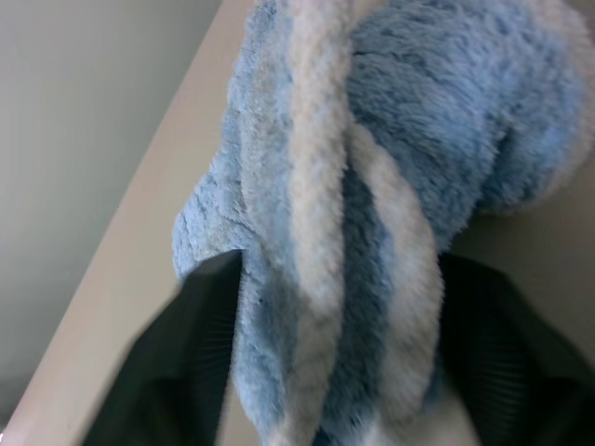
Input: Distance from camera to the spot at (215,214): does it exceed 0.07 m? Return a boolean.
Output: true
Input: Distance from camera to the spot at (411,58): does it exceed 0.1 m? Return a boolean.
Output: false
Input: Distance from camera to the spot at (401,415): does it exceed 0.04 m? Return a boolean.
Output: true
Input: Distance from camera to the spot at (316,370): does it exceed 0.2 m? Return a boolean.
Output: false
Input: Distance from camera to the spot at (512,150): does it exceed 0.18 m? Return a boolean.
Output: false
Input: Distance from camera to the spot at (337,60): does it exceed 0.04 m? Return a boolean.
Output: true
